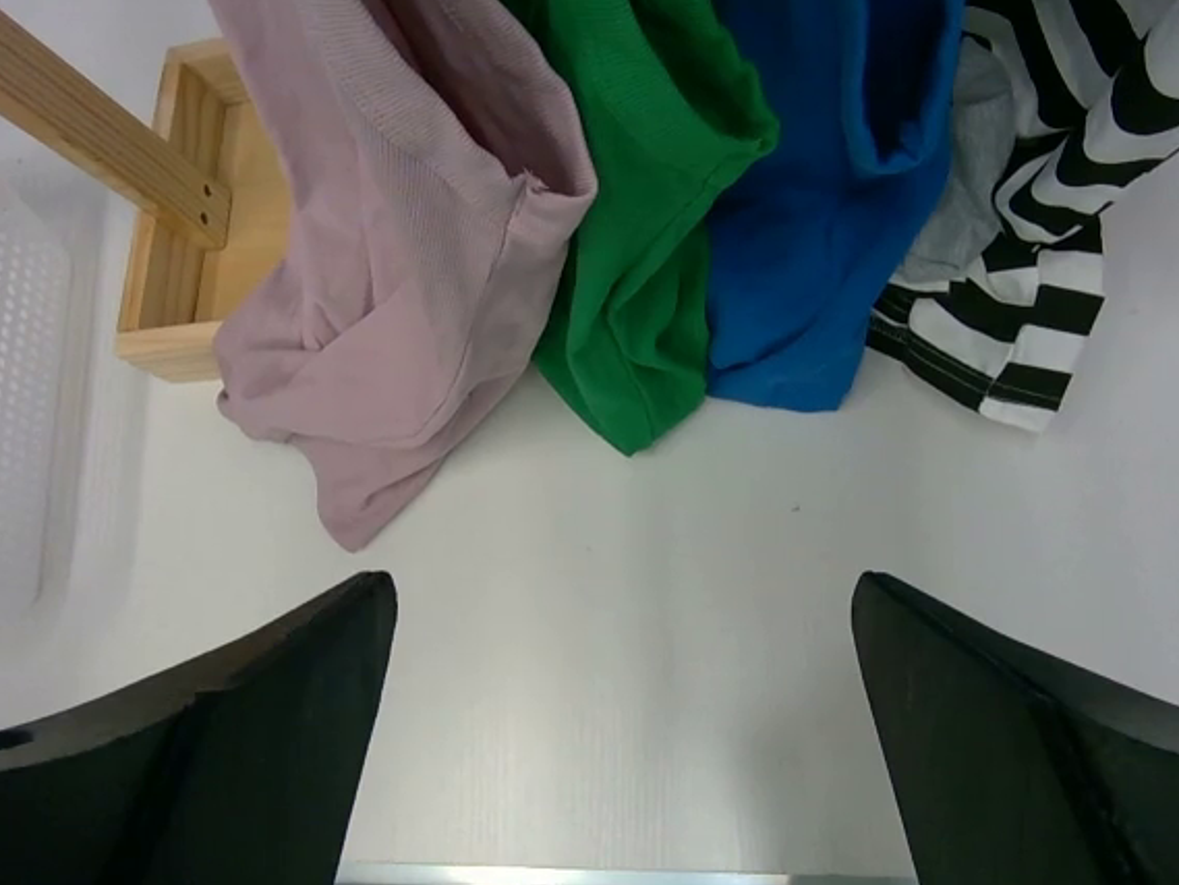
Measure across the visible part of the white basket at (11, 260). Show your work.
Actual size ≈ 27.2 cm
Edge pixels: (14, 195), (14, 612)
Apparent size = 612 - 195 = 417 px
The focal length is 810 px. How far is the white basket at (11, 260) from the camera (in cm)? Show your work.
Depth = focal length × actual size / apparent size = 810 × 27.2 / 417 = 52.8 cm
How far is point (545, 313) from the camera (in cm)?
36.7
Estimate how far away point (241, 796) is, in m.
0.09
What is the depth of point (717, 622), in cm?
43.9
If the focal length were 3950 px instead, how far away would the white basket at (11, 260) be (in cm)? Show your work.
Depth = focal length × actual size / apparent size = 3950 × 27.2 / 417 = 257.6 cm
